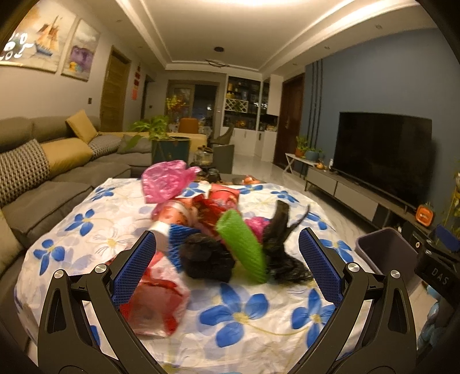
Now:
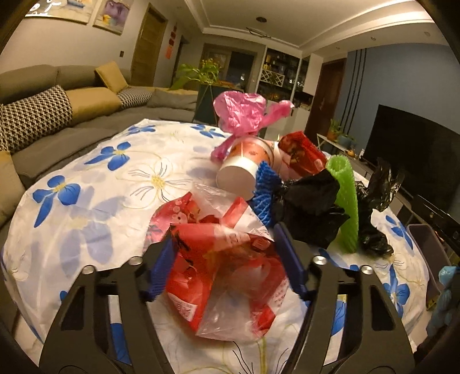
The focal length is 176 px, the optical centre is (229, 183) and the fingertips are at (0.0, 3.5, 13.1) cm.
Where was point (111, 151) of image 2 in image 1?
[81, 218]
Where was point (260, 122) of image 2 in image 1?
[175, 189]
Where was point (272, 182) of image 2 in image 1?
[184, 236]
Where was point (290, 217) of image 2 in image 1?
[187, 264]
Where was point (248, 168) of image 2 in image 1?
[162, 230]
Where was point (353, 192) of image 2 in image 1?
[241, 239]
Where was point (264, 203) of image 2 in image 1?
[177, 253]
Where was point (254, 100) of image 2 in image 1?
[175, 167]
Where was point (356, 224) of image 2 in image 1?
[255, 262]
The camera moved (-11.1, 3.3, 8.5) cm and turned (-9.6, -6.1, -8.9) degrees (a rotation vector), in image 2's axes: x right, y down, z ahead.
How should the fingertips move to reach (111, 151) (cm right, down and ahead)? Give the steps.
Same point in image 1: (81, 218)
Lens distortion: too large to triangulate
Depth by eye: about 24.6 cm
Right of the camera: about -19.9 cm
Down from the camera: about -5.5 cm
Offset = (right, down, depth) - fingertips = (-19.9, -5.5, 24.6) - (0.0, 3.5, 13.1) = (-19.9, -9.0, 11.5) cm
If I closed now, would that point be between the fingertips? no
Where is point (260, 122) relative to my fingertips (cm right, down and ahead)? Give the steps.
Same point in image 1: (175, 189)
Lens distortion: small
Without the rotation = (175, 189) rotated by (9.6, 6.1, 8.9) degrees = (196, 153)
Shift in x = 196 - 260 = -64 px
Pixels from centre = 196 - 229 = -33 px
Depth = (focal length * move right - pixels from centre * move ahead) / shift = (176 * (-11.1) - (-33) * 8.5) / (-64) = (-1953.6 - (-280.5)) / (-64) = -1673.1 / (-64) = 26.1 cm
Right of the camera: about 5.0 cm
Down from the camera: about -9.5 cm
Offset = (right, down, depth) - fingertips = (5.0, -9.5, 26.1) - (0.0, 3.5, 13.1) = (5.0, -13.0, 13.0) cm
If I closed now, would that point be between the fingertips? no
